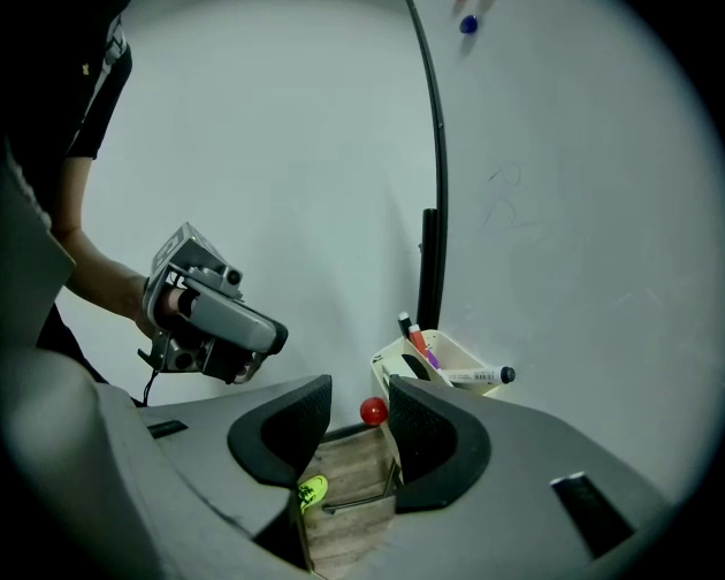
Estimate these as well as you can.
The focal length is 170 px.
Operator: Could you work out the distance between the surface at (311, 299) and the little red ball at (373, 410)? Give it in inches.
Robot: approximately 21.4 in
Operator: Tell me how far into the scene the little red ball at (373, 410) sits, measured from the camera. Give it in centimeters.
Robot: approximately 16.1 cm
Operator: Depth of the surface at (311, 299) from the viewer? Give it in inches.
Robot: approximately 25.8 in
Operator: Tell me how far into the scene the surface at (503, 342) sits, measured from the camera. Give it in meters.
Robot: approximately 0.131 m
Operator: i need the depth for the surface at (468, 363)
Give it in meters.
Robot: approximately 0.171 m
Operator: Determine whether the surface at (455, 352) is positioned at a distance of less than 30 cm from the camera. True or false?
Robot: true
